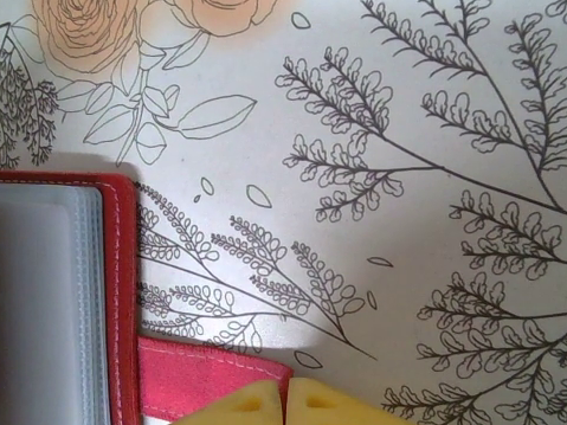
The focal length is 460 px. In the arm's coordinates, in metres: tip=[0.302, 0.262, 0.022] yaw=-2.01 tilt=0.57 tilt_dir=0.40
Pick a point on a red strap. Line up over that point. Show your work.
Red strap: at (205, 375)
Where the gripper would land: (299, 386)
Gap right in the picture ≈ -0.023 m
Gap up in the picture ≈ 0.000 m
Picture right, in the arm's axes = (cos(yaw), sin(yaw)) = (cos(-2.01), sin(-2.01)) = (-0.425, -0.905)
Picture up, in the arm's axes = (-sin(yaw), cos(yaw)) = (0.905, -0.425)
Move = gap right × picture right + gap up × picture up = -0.023 × (-0.425, -0.905) + 0.000 × (0.905, -0.425) = (0.010, 0.021) m
Target = tip + move = (0.302, 0.262) + (0.010, 0.021) = (0.312, 0.283) m
Distance to move = √(0.010² + 0.021²) = 0.023 m
Lined up before moving (within 0.02 m)? 0.023 ≥ 0.02, so no
